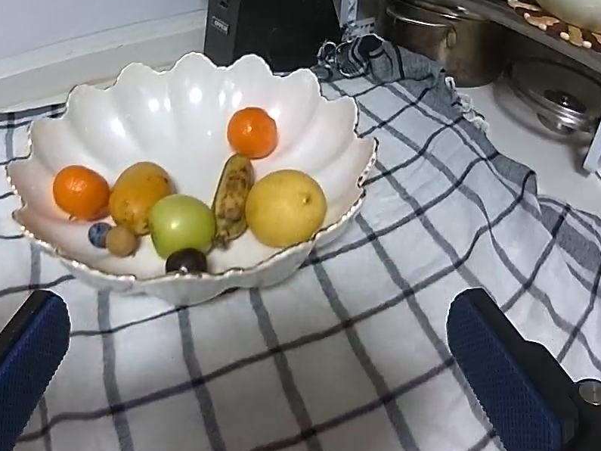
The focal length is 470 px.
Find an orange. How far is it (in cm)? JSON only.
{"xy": [252, 130], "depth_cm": 40.9}
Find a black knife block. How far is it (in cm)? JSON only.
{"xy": [278, 7], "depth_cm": 51.7}
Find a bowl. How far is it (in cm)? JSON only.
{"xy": [168, 119], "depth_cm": 45.9}
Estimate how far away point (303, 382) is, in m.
0.263
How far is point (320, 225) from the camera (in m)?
0.321
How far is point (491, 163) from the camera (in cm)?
42.3
